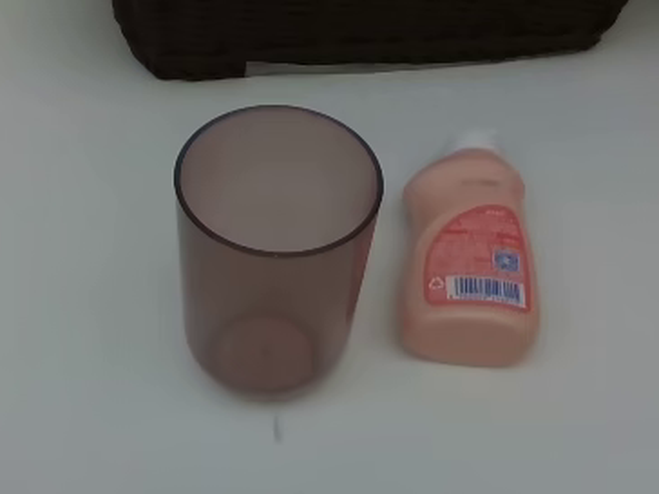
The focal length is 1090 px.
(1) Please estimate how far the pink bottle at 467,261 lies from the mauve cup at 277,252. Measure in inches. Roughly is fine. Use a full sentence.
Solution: The segment joining the pink bottle at 467,261 and the mauve cup at 277,252 has a length of 5 inches.
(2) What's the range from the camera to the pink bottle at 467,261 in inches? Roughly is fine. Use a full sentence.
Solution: The pink bottle at 467,261 lies at roughly 17 inches from the camera.
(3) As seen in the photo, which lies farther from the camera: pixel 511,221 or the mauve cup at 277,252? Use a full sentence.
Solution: Of pixel 511,221 and the mauve cup at 277,252, the more remote from the camera is pixel 511,221.
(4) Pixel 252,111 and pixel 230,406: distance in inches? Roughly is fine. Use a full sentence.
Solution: A string stretched from pixel 252,111 to pixel 230,406 would measure 4 inches.
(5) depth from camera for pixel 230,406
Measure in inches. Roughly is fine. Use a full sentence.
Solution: Pixel 230,406 is at a depth of 16 inches.
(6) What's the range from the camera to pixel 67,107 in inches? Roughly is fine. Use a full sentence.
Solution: From the lens, pixel 67,107 is about 20 inches away.
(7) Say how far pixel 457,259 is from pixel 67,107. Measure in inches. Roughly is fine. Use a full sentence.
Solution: Measured in 3D, the distance from pixel 457,259 to pixel 67,107 is 8 inches.
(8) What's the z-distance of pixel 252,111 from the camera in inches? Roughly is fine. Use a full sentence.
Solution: The distance from the camera to pixel 252,111 is 15 inches.
